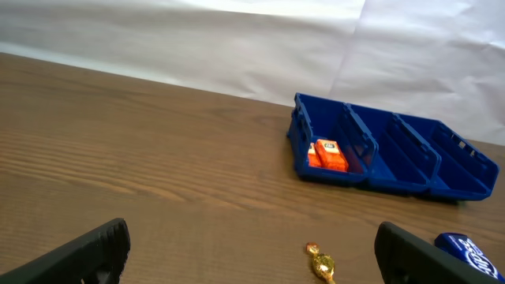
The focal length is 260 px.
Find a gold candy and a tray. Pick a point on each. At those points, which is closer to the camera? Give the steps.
Gold candy: at (320, 263), depth ≈ 26.5 cm
Tray: at (391, 150), depth ≈ 45.5 cm
Compare the depths: 26.5 < 45.5
Answer: gold candy
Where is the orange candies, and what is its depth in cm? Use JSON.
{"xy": [327, 155], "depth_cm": 40.5}
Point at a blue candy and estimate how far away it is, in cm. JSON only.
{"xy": [465, 252], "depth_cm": 29.5}
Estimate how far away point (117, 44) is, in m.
0.536
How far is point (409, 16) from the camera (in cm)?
49.6
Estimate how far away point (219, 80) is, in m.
0.573
